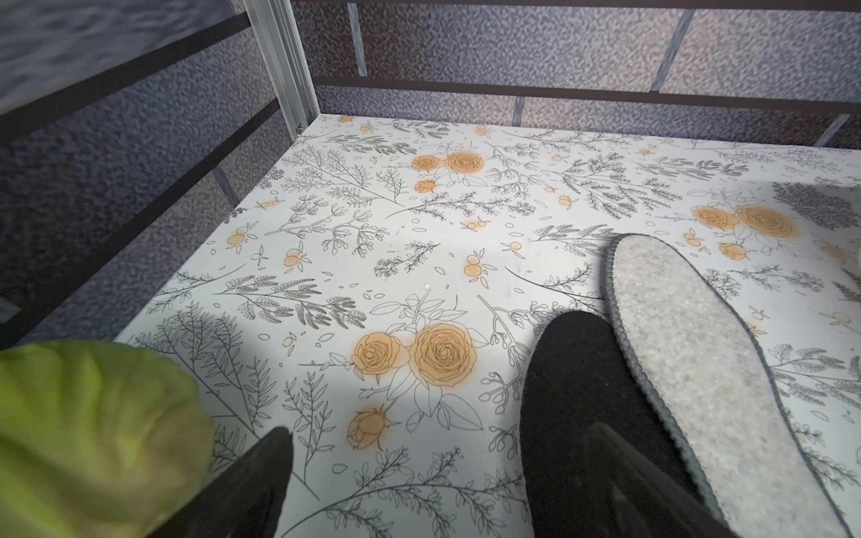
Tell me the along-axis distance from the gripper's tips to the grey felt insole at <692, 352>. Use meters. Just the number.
0.076
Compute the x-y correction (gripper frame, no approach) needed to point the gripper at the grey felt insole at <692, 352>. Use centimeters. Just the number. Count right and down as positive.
[15.2, 3.5]
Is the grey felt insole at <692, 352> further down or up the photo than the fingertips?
up
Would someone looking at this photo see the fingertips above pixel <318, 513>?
yes
